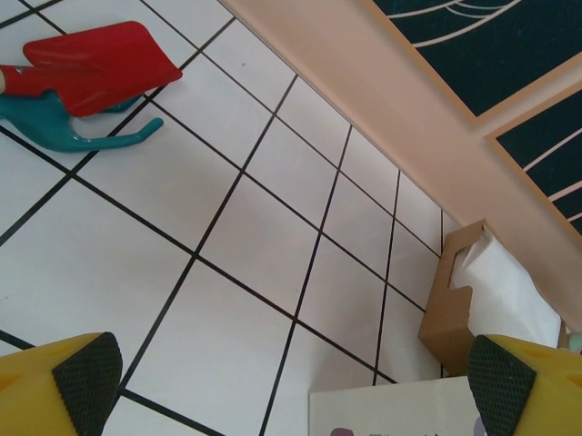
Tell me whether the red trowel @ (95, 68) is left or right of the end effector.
Left.
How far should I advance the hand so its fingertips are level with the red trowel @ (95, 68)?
Roughly 20.9 cm.
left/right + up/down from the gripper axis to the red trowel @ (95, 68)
14.2 cm left; 5.6 cm up.
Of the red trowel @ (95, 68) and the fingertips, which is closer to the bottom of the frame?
The fingertips.
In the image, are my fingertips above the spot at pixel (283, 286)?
No.
